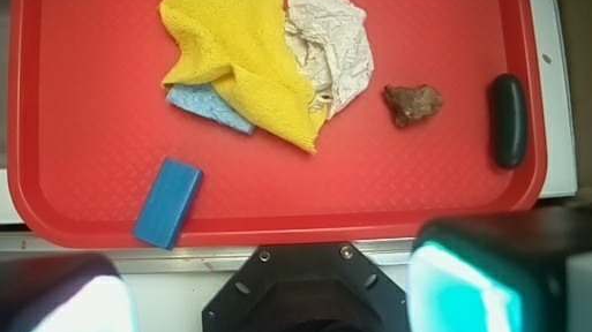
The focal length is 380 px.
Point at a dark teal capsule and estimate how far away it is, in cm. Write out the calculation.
Location: (508, 120)
Edges: (507, 74), (512, 168)
Size in pixels = sqrt((512 - 507)^2 + (168 - 74)^2) = 94 px
Real size ≈ 7.5 cm
Distance = focal length * real size / size in pixels = 380 * 7.5 / 94 = 30.3 cm
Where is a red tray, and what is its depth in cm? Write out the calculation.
Location: (87, 194)
Edges: (10, 60), (534, 46)
Size in pixels = sqrt((534 - 10)^2 + (60 - 46)^2) = 524 px
Real size ≈ 42.1 cm
Distance = focal length * real size / size in pixels = 380 * 42.1 / 524 = 30.5 cm
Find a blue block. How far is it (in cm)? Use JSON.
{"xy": [169, 203], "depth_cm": 27.8}
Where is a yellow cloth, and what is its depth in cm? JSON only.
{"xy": [234, 32], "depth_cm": 29.2}
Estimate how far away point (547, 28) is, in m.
0.324
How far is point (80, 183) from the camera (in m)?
0.292
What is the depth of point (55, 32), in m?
0.304
